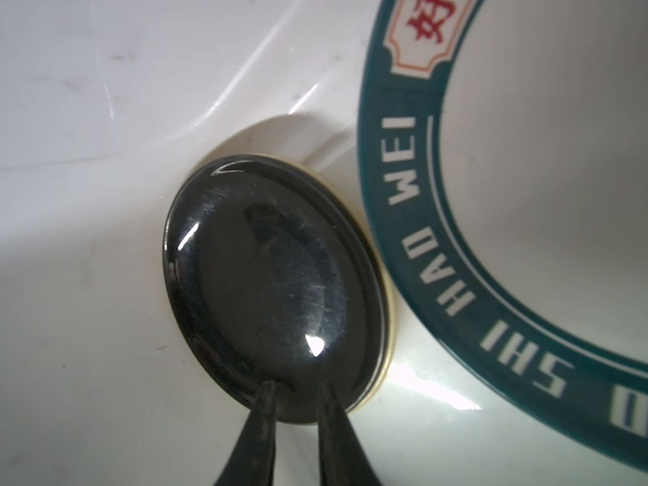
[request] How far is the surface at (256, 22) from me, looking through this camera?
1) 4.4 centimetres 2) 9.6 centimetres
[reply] 2
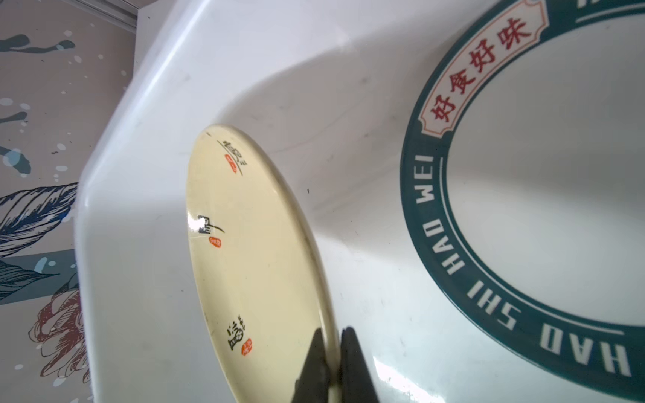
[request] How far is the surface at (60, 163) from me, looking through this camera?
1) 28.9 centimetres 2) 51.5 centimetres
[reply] 2
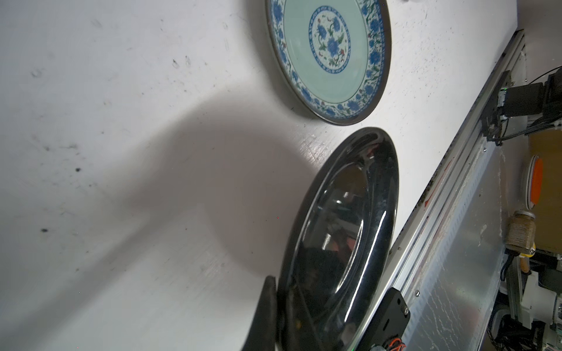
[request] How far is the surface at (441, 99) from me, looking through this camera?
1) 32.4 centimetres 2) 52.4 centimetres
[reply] 1
